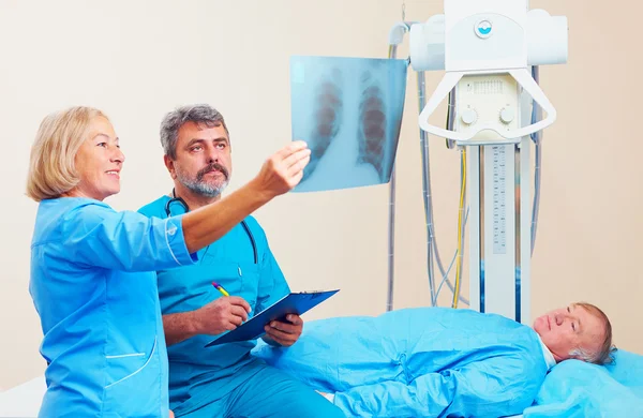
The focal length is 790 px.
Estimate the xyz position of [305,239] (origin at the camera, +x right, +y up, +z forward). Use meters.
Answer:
(-0.07, -0.14, 3.73)

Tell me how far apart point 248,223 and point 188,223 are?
825mm

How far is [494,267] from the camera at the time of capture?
2.40 metres

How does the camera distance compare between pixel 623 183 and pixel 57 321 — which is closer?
pixel 57 321

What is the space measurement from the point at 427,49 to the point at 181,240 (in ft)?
3.53

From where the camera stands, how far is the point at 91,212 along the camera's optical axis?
4.97 ft

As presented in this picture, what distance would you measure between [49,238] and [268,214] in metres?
2.20

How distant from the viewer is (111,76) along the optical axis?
3656 mm

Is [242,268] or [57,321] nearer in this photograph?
[57,321]

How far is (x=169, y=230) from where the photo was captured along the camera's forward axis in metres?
1.42

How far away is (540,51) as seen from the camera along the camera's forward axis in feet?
6.90

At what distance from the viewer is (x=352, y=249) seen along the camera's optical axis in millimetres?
3717

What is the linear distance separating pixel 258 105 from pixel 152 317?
83.8 inches

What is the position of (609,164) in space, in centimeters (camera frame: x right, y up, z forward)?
(126, 19, 348)

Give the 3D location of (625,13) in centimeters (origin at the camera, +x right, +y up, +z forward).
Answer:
(131, 84, 342)

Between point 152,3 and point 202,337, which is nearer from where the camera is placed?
point 202,337

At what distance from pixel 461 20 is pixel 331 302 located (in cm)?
201

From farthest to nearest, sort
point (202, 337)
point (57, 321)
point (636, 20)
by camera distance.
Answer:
point (636, 20) → point (202, 337) → point (57, 321)

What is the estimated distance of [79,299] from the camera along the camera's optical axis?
5.13ft

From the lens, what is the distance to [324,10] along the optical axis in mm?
3648

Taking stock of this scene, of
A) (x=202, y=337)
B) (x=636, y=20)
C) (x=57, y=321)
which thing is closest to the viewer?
(x=57, y=321)

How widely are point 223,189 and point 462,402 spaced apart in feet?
2.80

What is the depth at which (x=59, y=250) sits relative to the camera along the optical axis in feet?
5.02
